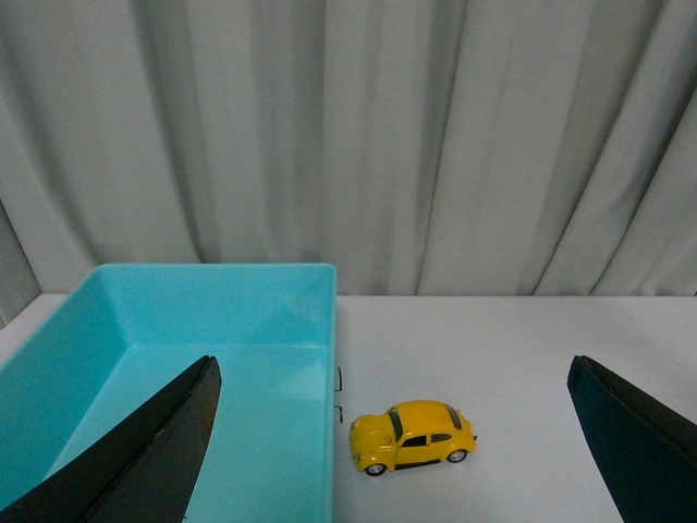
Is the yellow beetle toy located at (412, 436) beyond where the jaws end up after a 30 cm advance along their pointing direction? no
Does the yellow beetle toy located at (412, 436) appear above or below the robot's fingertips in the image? The yellow beetle toy located at (412, 436) appears below the robot's fingertips in the image.
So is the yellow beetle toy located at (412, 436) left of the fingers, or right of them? With respect to the fingers, the yellow beetle toy located at (412, 436) is located on the right.
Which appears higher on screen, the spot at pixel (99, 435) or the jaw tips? In the photo, the jaw tips appear higher than the spot at pixel (99, 435).
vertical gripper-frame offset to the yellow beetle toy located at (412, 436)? Viewed through the wrist-mounted camera, the yellow beetle toy located at (412, 436) is displaced vertically from the gripper's boresight by 21.8 cm down.
